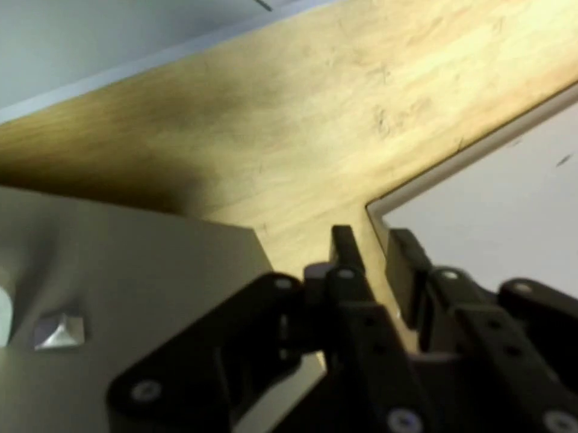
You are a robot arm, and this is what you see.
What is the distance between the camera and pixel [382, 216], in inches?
22.5
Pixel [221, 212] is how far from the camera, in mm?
504
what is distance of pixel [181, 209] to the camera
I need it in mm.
483
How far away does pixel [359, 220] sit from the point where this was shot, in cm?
59.3
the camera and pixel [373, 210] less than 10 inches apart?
no
